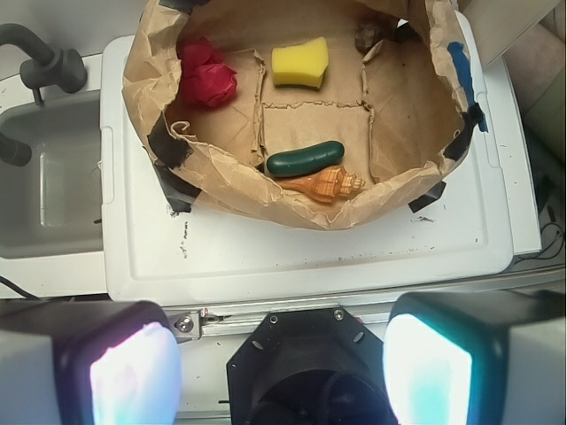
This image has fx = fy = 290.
Q: Judging from the image, how far is pixel [38, 169] from pixel [114, 131] in mm?
A: 188 millimeters.
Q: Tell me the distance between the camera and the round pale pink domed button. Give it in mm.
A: This photo doesn't show any round pale pink domed button.
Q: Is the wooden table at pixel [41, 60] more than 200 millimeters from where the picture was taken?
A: I'd need a view that shows the wooden table, and this one doesn't.
Q: Give me the depth of the brown paper basin at pixel [292, 208]. Give it in mm.
A: 164 millimeters.
Q: In this picture, how far from the camera is pixel [261, 181] in mm?
A: 166 millimeters.
Q: Give a pixel on the small red crumpled paper wad, and its distance along the optical axis in mm.
A: [208, 73], 255 millimeters
